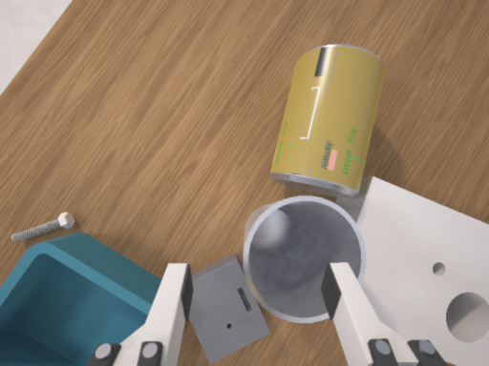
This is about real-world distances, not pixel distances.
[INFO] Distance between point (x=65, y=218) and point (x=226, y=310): 162 mm
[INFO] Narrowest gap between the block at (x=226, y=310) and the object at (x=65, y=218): 108 mm
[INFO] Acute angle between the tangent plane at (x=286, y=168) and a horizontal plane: 55 deg
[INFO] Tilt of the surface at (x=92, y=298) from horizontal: 0 deg
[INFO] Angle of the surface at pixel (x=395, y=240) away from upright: 90 deg
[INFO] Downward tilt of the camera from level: 85 deg
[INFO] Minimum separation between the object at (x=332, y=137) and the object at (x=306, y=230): 14 mm
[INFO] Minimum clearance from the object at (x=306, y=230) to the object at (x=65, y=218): 154 mm
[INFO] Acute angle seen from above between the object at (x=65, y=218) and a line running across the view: 20 deg
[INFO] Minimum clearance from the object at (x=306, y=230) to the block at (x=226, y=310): 12 mm
